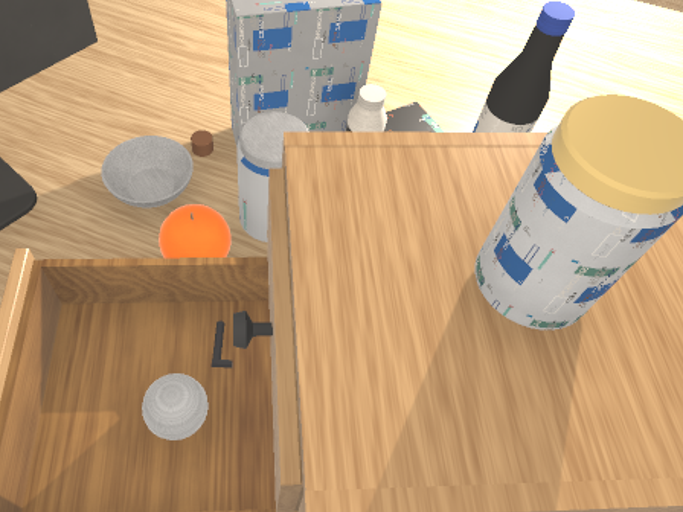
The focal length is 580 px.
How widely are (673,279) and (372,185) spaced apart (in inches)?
8.26

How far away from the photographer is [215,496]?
48.6 cm

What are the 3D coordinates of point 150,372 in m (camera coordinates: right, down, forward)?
(-0.183, 0.112, 0.538)

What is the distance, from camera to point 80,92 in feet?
2.498

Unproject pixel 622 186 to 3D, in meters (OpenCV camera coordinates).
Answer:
(0.123, -0.031, 0.271)

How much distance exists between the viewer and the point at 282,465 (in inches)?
12.71

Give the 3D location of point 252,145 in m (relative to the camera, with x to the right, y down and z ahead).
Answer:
(-0.087, -0.107, 0.557)

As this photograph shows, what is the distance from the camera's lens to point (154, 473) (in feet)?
1.603

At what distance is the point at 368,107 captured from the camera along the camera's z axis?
0.654 meters

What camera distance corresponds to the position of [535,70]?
60.7cm

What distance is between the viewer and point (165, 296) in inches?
22.52

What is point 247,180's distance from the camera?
58.1 cm

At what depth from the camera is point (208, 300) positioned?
0.588 metres
